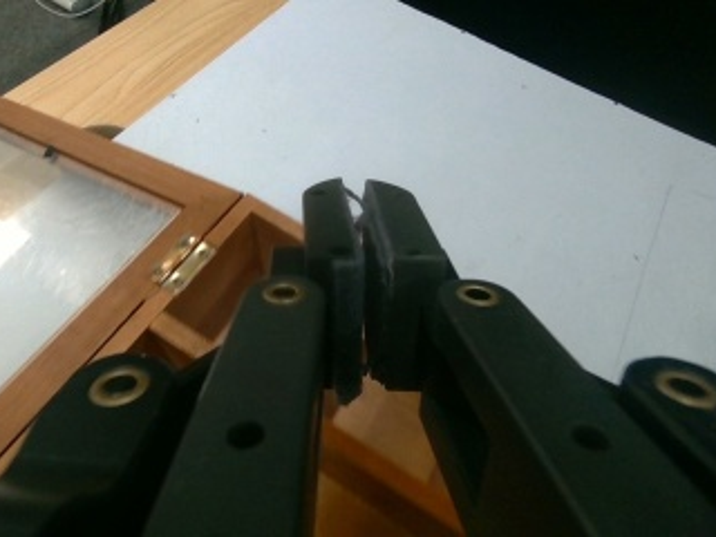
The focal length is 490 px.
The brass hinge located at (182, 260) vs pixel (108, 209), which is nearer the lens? brass hinge located at (182, 260)
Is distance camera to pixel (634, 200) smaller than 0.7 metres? Yes
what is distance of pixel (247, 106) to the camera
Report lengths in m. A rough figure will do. 0.31
